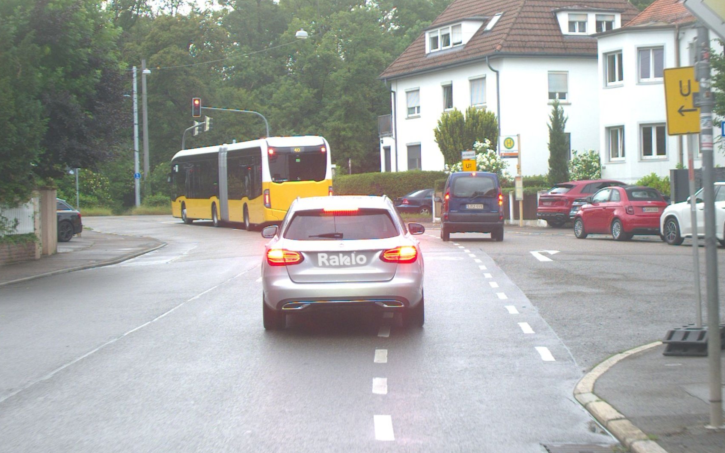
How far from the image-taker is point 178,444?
935 cm

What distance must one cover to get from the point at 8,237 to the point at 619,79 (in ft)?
110

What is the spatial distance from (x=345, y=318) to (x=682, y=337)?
378cm

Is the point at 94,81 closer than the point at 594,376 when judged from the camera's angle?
No

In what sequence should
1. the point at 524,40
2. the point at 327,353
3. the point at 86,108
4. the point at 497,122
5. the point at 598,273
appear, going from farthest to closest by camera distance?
1. the point at 524,40
2. the point at 497,122
3. the point at 86,108
4. the point at 598,273
5. the point at 327,353

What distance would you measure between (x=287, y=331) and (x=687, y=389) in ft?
15.1

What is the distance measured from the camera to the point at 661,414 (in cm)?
1049

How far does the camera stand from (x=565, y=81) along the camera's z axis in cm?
6919

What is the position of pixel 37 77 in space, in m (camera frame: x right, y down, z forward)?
(-7.37, -3.35, 33.18)

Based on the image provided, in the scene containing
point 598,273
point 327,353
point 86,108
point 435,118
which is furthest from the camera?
point 435,118

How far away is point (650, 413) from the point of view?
1053 cm

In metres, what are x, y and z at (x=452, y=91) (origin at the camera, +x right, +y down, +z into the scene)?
(4.55, -6.76, 73.92)

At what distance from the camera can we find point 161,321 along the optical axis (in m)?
18.0

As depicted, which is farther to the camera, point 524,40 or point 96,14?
point 524,40

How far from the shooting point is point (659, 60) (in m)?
63.0

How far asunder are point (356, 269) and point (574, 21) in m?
56.3

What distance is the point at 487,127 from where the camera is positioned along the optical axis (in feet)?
202

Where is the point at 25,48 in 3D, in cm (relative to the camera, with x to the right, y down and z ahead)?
(-766, -400, 3322)

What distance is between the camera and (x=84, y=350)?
48.1 ft

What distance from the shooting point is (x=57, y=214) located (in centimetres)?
3748

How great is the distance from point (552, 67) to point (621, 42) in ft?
28.4

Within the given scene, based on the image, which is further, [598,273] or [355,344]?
[598,273]

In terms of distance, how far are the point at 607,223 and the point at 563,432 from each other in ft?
103
